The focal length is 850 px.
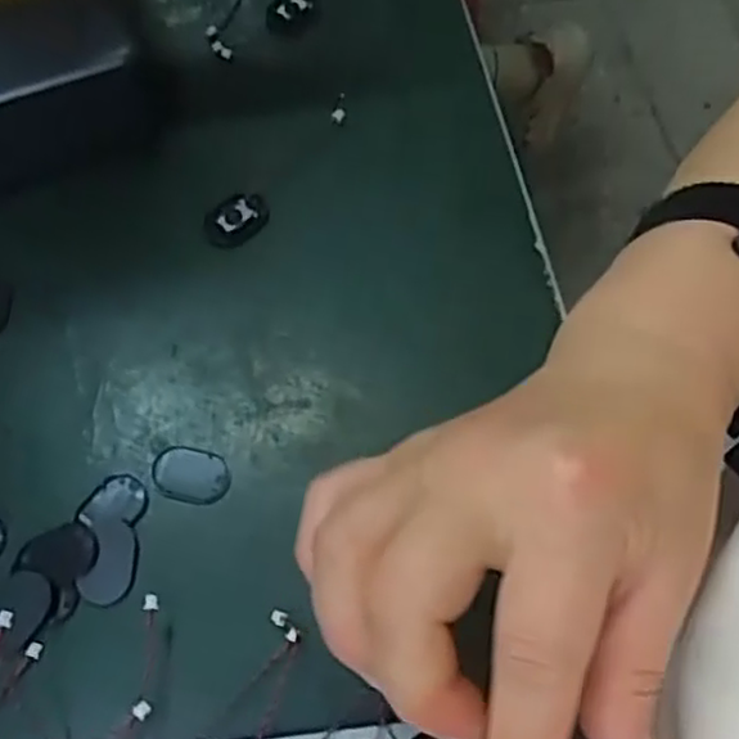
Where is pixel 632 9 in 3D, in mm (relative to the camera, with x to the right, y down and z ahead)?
(463, -634, 1530)

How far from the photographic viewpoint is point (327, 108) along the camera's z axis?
385 millimetres

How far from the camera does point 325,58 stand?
403mm

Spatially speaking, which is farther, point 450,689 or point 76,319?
point 76,319

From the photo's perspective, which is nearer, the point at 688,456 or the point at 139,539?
the point at 688,456

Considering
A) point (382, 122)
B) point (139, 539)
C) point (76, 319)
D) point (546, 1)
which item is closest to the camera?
point (139, 539)

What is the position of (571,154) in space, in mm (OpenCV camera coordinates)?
(305, -326, 1313)

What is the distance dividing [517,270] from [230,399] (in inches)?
5.01

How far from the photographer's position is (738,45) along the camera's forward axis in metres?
1.59

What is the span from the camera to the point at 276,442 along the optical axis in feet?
1.03

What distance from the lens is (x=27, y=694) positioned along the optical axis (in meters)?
0.27

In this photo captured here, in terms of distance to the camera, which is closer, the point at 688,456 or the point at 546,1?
the point at 688,456

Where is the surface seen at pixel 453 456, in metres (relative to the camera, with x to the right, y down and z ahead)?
(0.020, 0.021, 0.210)

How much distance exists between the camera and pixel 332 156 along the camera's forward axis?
374 millimetres

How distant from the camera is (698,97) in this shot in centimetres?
141.2

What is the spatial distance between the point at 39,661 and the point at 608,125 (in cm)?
125.9

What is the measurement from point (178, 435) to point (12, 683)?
3.93 inches

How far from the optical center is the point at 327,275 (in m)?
0.35

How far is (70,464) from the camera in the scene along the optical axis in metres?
0.31

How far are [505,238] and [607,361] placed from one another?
13.3 centimetres

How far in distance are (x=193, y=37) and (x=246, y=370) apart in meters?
0.18

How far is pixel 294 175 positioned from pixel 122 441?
0.14 meters

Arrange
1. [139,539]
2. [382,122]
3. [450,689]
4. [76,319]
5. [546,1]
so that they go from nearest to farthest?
[450,689]
[139,539]
[76,319]
[382,122]
[546,1]
